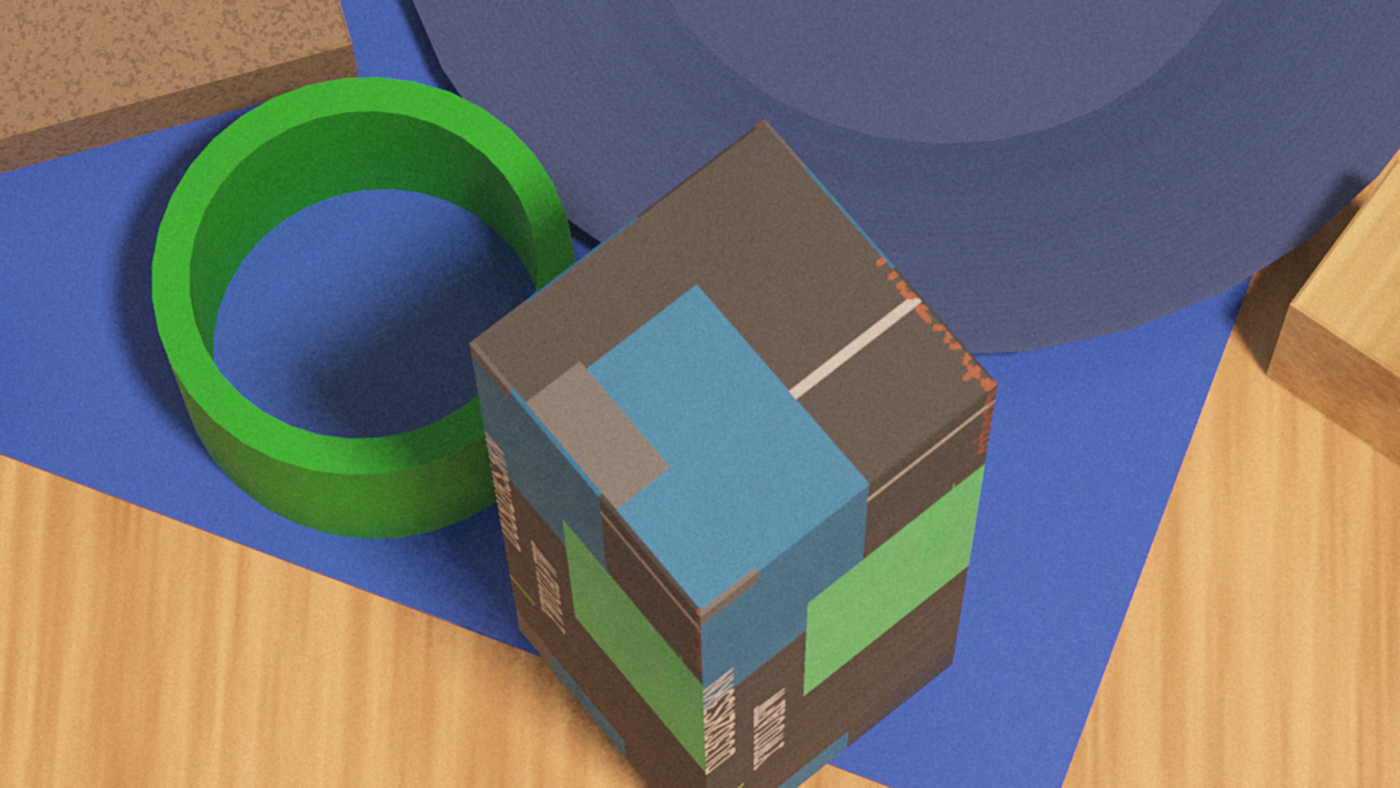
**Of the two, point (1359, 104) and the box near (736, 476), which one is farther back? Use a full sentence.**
When point (1359, 104) and the box near (736, 476) are compared by camera distance, the farther is point (1359, 104).

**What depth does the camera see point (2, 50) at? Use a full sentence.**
Point (2, 50) is at a depth of 104.3 centimetres.

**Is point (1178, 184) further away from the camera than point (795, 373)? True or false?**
true

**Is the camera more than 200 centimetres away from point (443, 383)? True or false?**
false

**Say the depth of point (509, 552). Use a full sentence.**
In this image, the depth of point (509, 552) is roughly 95.8 centimetres.

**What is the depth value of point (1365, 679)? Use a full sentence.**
Point (1365, 679) lies at roughly 101.7 centimetres from the camera.

